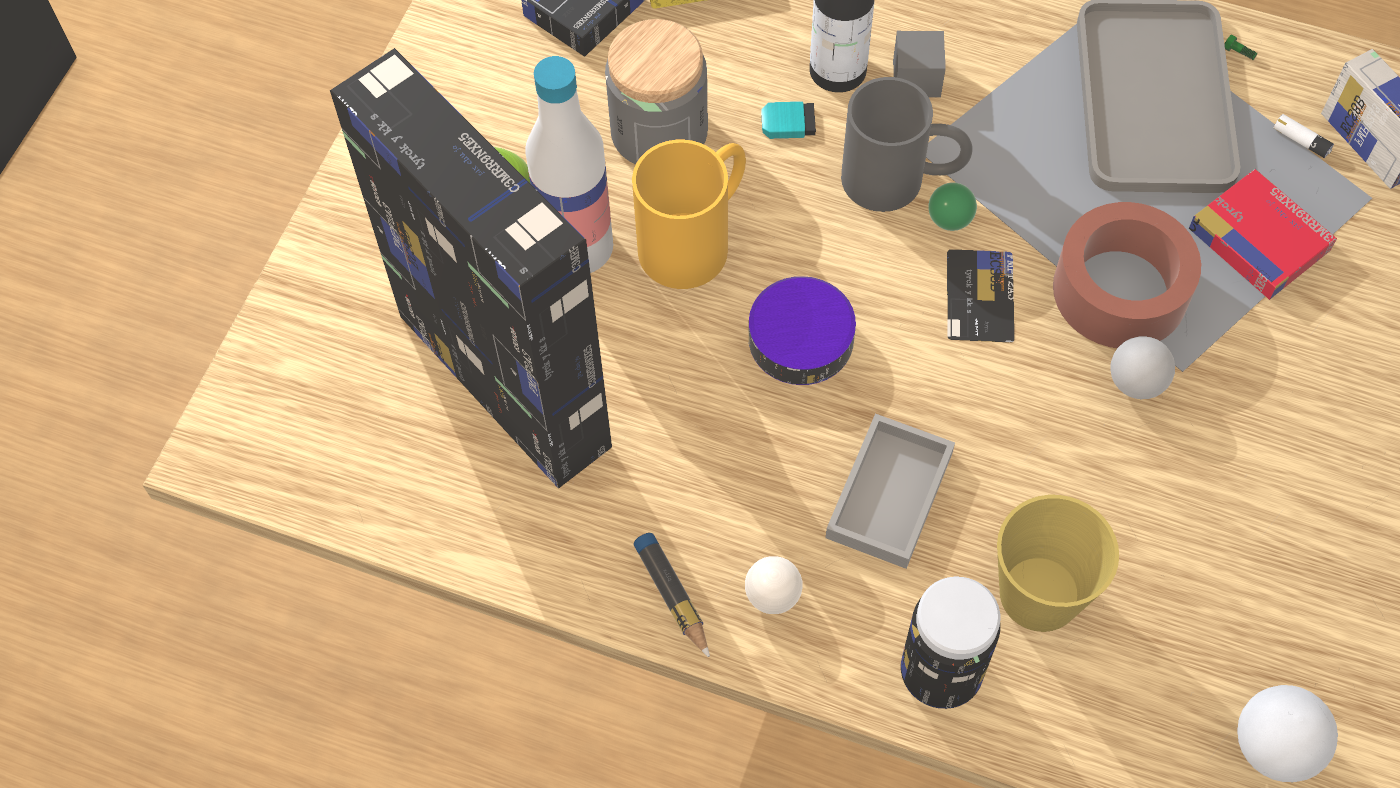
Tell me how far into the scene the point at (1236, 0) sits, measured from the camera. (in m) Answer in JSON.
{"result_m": 2.45}
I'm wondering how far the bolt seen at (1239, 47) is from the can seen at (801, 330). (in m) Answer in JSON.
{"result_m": 0.49}
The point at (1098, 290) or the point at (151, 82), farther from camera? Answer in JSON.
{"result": "point at (151, 82)"}
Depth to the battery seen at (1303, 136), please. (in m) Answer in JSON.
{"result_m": 1.55}
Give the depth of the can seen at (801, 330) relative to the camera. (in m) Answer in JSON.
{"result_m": 1.44}
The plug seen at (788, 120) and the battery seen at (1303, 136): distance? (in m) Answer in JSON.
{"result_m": 0.44}
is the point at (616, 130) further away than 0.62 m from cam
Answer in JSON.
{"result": true}
